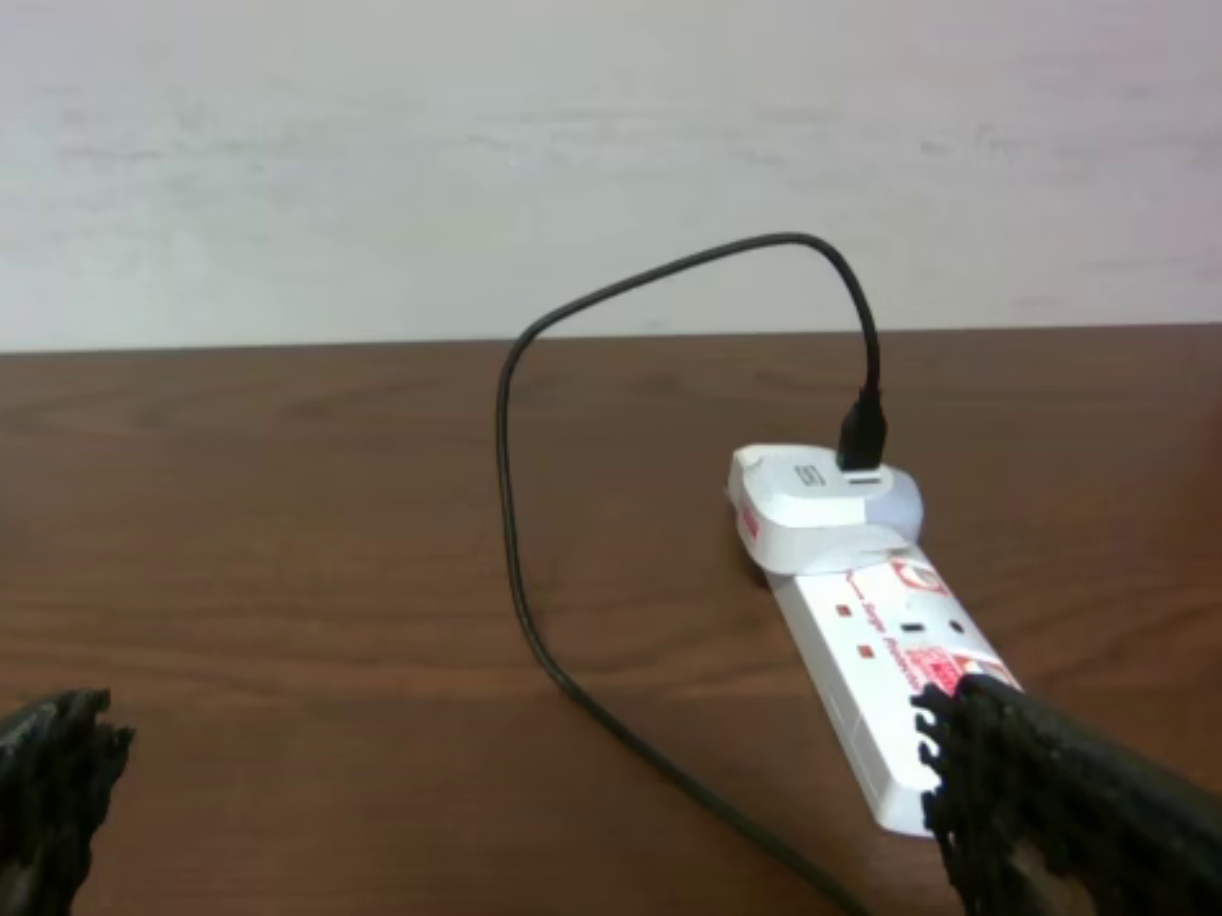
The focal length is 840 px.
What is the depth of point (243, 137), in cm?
54.9
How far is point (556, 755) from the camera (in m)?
0.293
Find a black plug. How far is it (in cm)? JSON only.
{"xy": [860, 448], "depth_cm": 33.9}
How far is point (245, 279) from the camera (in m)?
0.596
